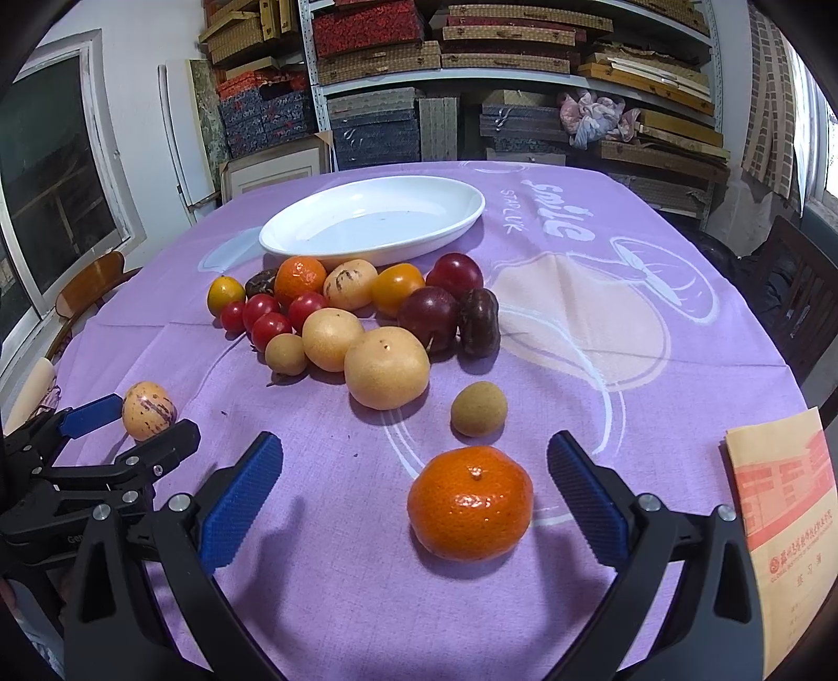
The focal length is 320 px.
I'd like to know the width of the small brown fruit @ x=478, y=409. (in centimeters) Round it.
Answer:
Approx. 3 centimeters
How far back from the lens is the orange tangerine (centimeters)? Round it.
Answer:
Approx. 9 centimeters
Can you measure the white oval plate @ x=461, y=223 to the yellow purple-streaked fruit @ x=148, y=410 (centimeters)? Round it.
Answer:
Approx. 29 centimeters
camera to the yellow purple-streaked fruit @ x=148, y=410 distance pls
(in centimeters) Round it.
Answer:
Approx. 16 centimeters
